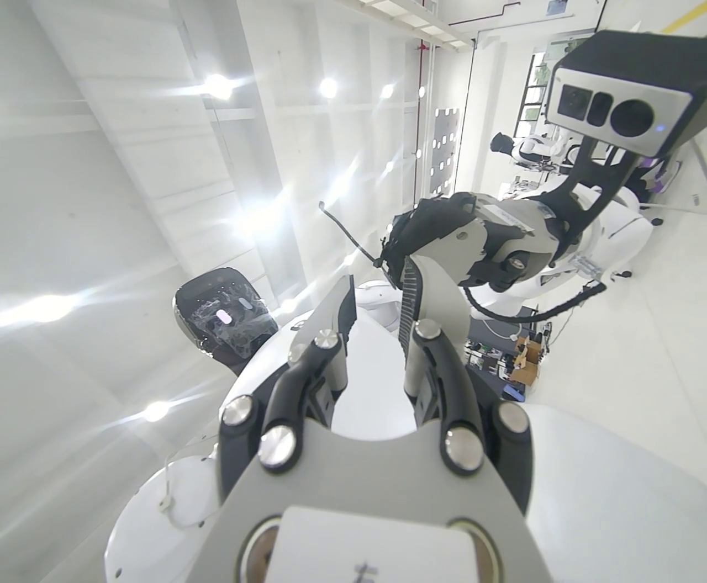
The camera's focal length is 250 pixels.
[request] If you measured straight from point (102, 530) to point (122, 293) with a ruler, what would you get, in m? Tell me briefly.
[reply] Around 3.28 m, point to point.
[request] Which has more distance from the camera: point (104, 295) or point (628, 280)? Tell me briefly.
[reply] I'd go with point (104, 295).
[request] Depth order question: does point (375, 365) come after point (115, 88) going away from the camera?
[reply] no
[request] Range to point (102, 530), in m? Tell me briefly.
[reply] Somewhere near 3.33 m.
[request] Give me the range from the camera to point (109, 139). (Unit: m) Tell me briefly.
[reply] Somewhere near 3.08 m.
[request] How far back from the lens is point (122, 293), in m? Tell me briefly.
[reply] Approximately 3.42 m.
